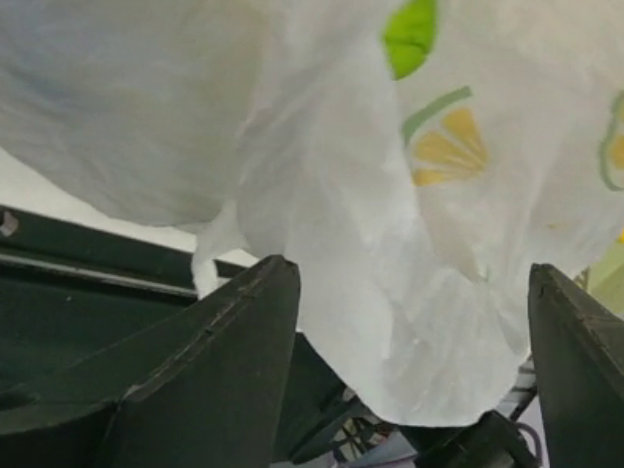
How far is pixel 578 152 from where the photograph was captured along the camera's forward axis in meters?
0.299

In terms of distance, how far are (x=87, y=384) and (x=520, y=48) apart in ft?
0.925

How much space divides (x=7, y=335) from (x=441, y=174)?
23.6 centimetres

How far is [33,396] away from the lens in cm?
8.2

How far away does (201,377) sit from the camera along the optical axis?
95mm

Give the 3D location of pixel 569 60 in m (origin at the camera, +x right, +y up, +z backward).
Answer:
(0.117, 0.079, -0.294)

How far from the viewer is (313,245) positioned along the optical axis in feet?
0.687

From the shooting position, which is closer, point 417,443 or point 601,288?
point 417,443

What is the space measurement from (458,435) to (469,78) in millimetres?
337

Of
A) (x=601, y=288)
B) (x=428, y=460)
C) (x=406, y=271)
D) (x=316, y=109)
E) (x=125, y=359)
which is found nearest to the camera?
(x=125, y=359)

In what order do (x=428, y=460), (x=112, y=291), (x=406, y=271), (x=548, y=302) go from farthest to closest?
(x=428, y=460), (x=112, y=291), (x=406, y=271), (x=548, y=302)

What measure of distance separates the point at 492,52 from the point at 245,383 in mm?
259

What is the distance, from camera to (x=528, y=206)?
0.324 meters

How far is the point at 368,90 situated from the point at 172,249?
0.234m

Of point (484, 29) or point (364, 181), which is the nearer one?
point (364, 181)

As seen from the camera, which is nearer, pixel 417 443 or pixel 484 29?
pixel 484 29

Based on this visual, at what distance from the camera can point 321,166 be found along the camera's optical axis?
20.3cm

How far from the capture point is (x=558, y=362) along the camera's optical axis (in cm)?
10.8

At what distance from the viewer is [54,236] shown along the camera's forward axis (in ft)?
1.185

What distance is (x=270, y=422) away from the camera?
134mm

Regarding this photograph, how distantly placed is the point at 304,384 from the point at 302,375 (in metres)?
0.012

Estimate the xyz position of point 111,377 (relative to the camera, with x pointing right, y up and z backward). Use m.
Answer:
(-0.023, -0.017, -0.087)

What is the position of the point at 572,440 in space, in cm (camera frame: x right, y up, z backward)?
(3.8, -3.0, -9.7)
